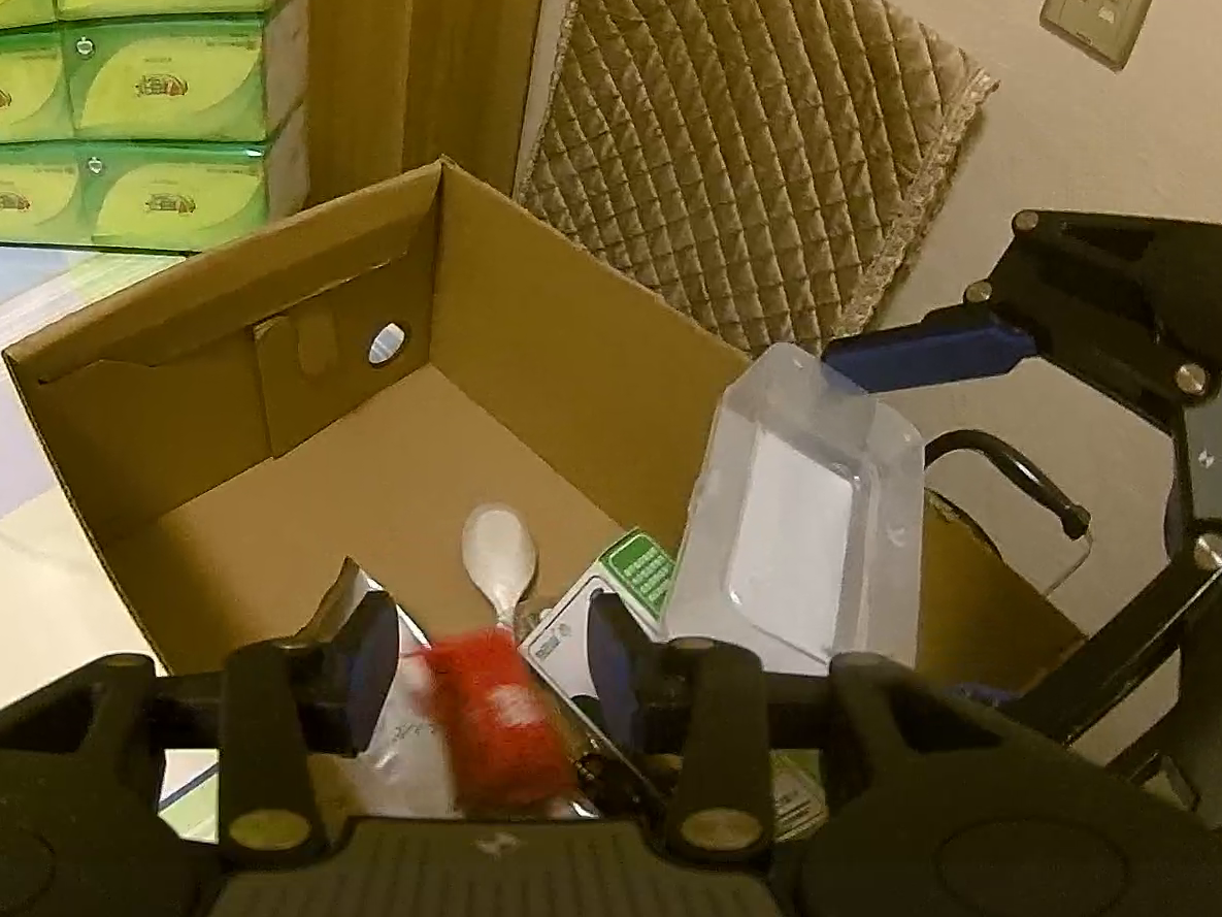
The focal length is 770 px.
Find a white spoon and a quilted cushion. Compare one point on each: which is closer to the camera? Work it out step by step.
White spoon: pixel (502, 553), depth ≈ 32.4 cm
Quilted cushion: pixel (750, 128), depth ≈ 62.0 cm
Compare the depths: 32.4 < 62.0
Closer: white spoon
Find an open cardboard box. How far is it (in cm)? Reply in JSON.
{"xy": [349, 304], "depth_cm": 33.5}
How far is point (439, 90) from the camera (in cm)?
75.6
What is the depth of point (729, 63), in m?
0.607
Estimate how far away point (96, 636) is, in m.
0.288
